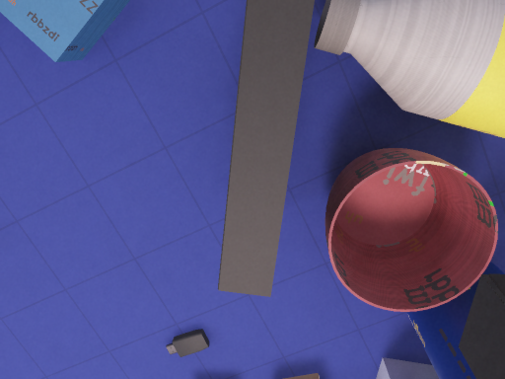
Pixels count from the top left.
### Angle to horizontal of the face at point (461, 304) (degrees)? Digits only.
90

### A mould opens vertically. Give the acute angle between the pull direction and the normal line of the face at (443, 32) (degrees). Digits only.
31

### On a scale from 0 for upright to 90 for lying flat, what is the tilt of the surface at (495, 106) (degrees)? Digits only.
55

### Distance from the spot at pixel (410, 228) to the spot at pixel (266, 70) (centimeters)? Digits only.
16.8

